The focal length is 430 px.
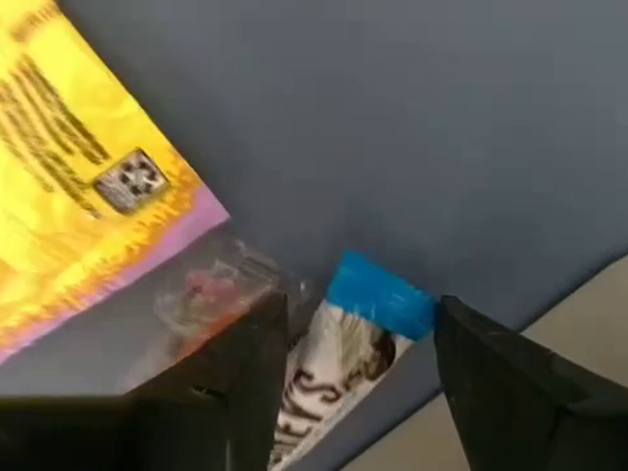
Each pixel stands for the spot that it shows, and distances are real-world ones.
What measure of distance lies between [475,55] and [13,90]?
89mm

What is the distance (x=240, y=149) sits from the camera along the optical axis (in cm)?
9.3

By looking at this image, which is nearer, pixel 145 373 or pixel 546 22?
pixel 546 22

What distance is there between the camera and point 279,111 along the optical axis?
90 millimetres

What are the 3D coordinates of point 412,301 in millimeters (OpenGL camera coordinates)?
(24, -16, -101)

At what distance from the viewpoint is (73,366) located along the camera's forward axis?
0.118m

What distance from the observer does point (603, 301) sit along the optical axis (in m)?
0.107

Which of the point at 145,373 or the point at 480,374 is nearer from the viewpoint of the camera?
the point at 480,374

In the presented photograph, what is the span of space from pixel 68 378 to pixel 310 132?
9.7cm

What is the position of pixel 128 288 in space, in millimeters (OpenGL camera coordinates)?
(-47, -13, -108)

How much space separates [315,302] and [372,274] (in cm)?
2.0

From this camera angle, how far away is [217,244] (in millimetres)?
103

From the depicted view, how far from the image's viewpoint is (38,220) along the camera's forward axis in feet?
0.284

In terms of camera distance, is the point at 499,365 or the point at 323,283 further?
the point at 323,283

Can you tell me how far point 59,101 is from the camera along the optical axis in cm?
7.9

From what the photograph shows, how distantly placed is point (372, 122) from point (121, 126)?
0.166 ft

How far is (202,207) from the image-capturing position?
8.9cm

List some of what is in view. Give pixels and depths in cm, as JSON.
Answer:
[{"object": "yellow packet", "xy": [35, 170], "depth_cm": 8.3}, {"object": "blue-and-white bar", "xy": [343, 353], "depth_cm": 10.1}]
